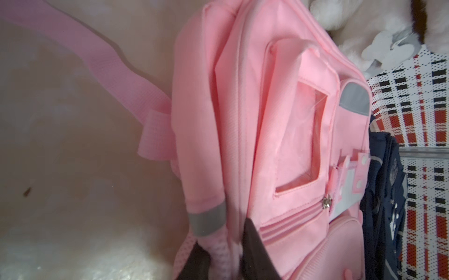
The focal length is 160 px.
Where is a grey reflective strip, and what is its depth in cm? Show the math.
Position in the image: (206, 222)
Edges: (190, 226), (226, 214)
Size in pixels = √((226 - 190)² + (226 - 214)²) = 38 px
Physical size ≈ 1.6 cm
Distance = focal length × physical size / size in pixels = 160 × 1.6 / 38 = 6.7 cm
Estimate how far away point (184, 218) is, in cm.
13.0
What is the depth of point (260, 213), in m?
0.11
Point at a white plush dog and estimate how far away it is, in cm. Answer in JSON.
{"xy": [368, 26], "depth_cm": 22.9}
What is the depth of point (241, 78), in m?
0.08
